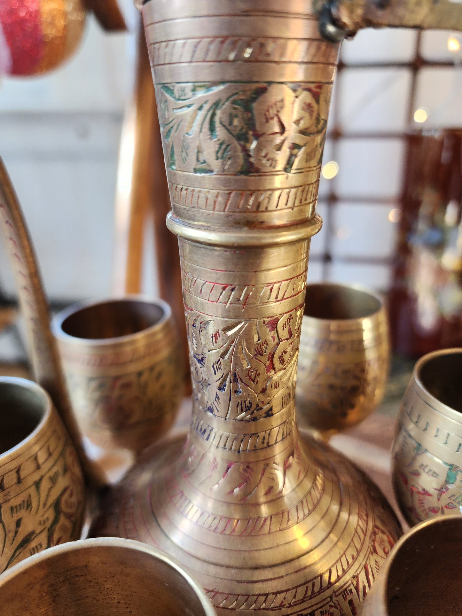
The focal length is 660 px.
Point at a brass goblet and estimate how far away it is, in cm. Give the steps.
Pixel: (121, 370)
Edges: (107, 300), (137, 452)
Span in the image = sqrt((137 - 107)^2 + (452 - 300)^2) = 155 px
True span ≈ 5.4 cm
Distance = focal length * true span / span in the image = 660 * 5.4 / 155 = 23.0 cm
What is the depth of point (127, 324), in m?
0.267
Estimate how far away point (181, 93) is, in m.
0.152
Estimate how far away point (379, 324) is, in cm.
23.6
